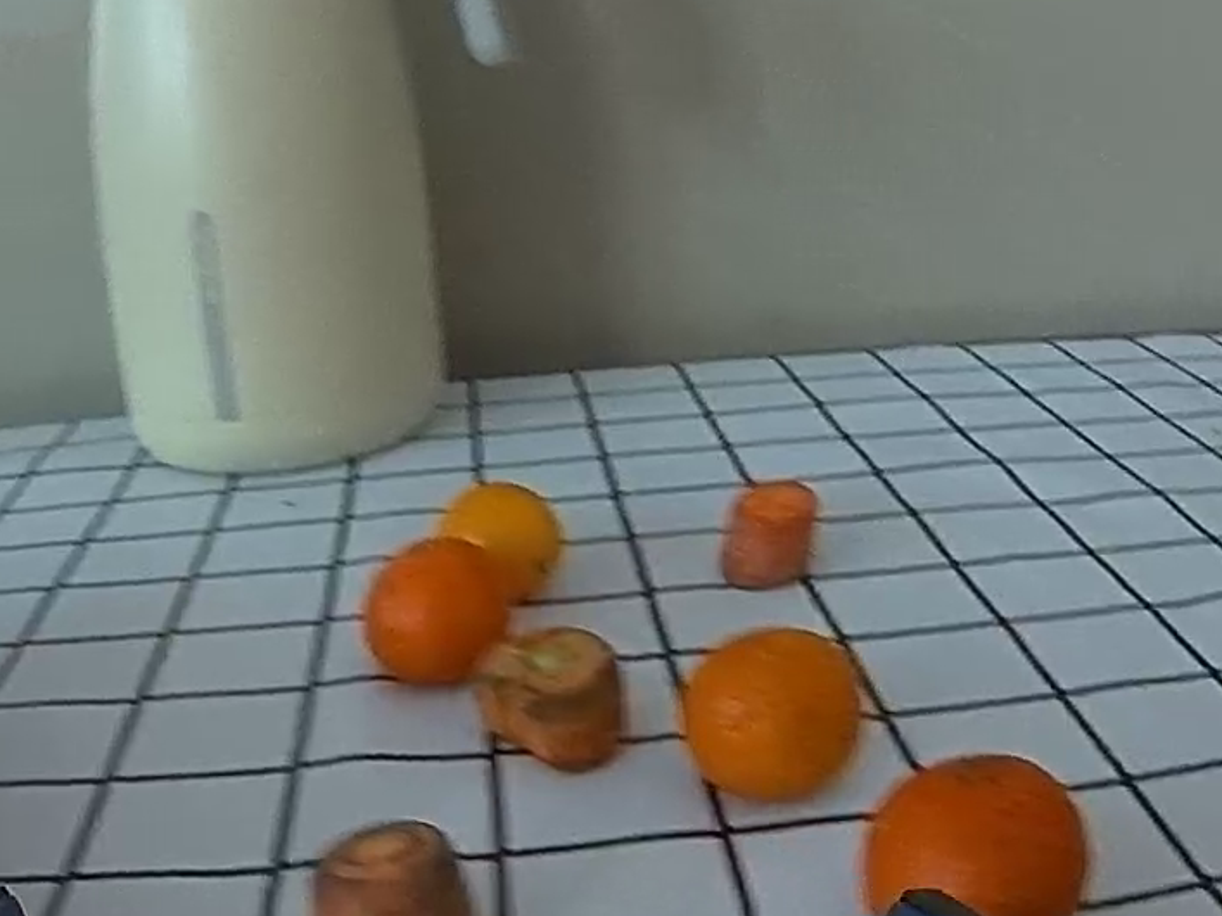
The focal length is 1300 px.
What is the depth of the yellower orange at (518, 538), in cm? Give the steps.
Actual size ≈ 3.6 cm
Endpoints: (461, 492), (558, 571)
Size in the image = √((558 − 461)² + (571 − 492)²) = 125 px
Distance from the camera = focal length × actual size ÷ size in the image = 1300 × 3.6 ÷ 125 = 37.4 cm
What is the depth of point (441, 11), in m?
0.556
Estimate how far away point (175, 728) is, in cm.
32.8
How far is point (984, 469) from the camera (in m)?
0.440
